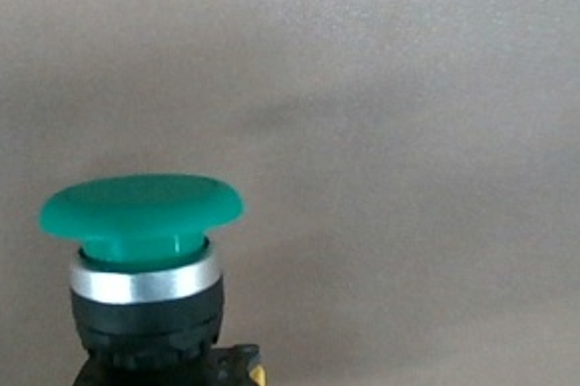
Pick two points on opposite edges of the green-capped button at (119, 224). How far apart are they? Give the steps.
Real size ≈ 3.5 cm
Opposite edges: (47, 232), (240, 213)
Size in pixels = √((240 − 47)² + (232 − 213)²) = 194 px
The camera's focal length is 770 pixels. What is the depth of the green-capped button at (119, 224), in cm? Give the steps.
Distance = focal length × real size / size in pixels = 770 × 3.5 / 194 = 13.9 cm
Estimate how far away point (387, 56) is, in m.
0.196
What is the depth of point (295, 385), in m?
0.215
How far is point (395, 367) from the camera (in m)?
0.213
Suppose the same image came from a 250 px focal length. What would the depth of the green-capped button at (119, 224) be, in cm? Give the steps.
Distance = focal length × real size / size in pixels = 250 × 3.5 / 194 = 4.5 cm
